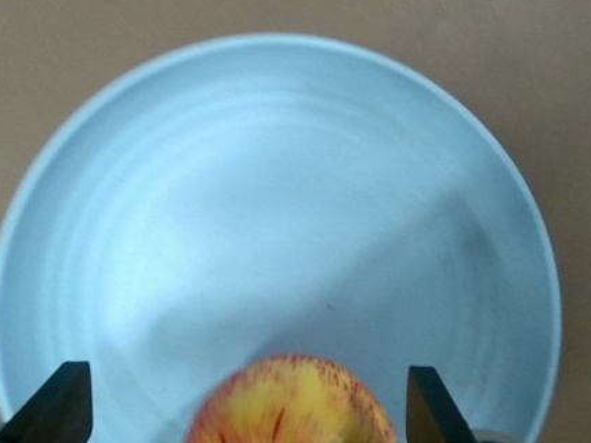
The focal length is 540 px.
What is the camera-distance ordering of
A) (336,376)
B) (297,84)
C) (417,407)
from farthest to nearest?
(297,84)
(336,376)
(417,407)

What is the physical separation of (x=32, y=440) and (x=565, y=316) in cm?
19.5

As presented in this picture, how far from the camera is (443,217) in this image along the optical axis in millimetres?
205

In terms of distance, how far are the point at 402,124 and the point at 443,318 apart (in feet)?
0.248

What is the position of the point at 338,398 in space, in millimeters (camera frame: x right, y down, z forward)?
(13, 54, 165)

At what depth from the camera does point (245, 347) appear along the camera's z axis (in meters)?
0.209

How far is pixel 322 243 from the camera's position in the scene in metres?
0.208

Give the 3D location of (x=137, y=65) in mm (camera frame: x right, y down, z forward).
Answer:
(-63, -62, 209)

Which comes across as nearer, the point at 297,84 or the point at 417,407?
the point at 417,407

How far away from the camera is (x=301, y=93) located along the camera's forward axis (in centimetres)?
19.9

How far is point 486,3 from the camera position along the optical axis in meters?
0.213

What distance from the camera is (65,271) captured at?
19.9 centimetres

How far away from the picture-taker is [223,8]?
0.688 ft

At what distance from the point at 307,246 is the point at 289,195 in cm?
2.1

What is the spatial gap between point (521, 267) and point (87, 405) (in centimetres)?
15.1

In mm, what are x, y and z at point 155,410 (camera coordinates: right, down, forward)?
(-54, 73, 208)

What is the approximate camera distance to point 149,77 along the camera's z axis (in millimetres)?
185

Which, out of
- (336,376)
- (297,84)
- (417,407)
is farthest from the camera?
(297,84)

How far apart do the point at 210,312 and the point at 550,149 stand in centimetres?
15.0

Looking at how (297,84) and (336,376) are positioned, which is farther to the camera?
(297,84)

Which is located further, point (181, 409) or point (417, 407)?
point (181, 409)

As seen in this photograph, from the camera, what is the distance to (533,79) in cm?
21.5

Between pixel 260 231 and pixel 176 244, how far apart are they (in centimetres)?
3.3
